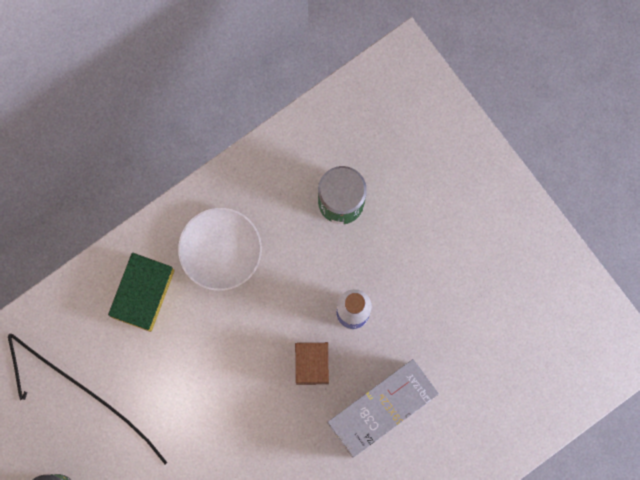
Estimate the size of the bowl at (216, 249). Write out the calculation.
Actual span: about 13.0 cm
Endpoints: (178, 249), (261, 249)
Apparent span = 261 - 178 = 83 px
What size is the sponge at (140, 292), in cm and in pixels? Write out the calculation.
Actual span: about 10.5 cm
Endpoints: (129, 324), (153, 260)
Apparent span = sqrt((153 - 129)^2 + (324 - 260)^2) = 68 px
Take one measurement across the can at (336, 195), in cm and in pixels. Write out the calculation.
Actual span: about 7.1 cm
Endpoints: (318, 195), (365, 195)
Apparent span = 365 - 318 = 47 px
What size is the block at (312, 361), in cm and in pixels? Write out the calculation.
Actual span: about 6.3 cm
Endpoints: (312, 342), (312, 384)
Apparent span = 384 - 342 = 42 px
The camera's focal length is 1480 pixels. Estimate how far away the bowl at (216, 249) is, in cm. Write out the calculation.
Distance = focal length * actual span / apparent span = 1480 * 13.0 / 83 = 231.8 cm
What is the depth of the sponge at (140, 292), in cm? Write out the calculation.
Distance = focal length * actual span / apparent span = 1480 * 10.5 / 68 = 228.5 cm
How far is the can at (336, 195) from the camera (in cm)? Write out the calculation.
Distance = focal length * actual span / apparent span = 1480 * 7.1 / 47 = 223.6 cm
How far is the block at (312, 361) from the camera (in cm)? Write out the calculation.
Distance = focal length * actual span / apparent span = 1480 * 6.3 / 42 = 222.0 cm
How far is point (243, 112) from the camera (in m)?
3.291
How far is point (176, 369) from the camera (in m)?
2.306
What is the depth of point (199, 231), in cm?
232.9
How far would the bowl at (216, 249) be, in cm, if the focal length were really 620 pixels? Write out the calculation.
Distance = focal length * actual span / apparent span = 620 * 13.0 / 83 = 97.1 cm
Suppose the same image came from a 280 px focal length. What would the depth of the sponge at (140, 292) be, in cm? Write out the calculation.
Distance = focal length * actual span / apparent span = 280 * 10.5 / 68 = 43.2 cm
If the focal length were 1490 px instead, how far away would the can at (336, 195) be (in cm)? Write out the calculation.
Distance = focal length * actual span / apparent span = 1490 * 7.1 / 47 = 225.1 cm
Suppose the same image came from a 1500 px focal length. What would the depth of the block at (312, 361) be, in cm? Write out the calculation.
Distance = focal length * actual span / apparent span = 1500 * 6.3 / 42 = 225.0 cm
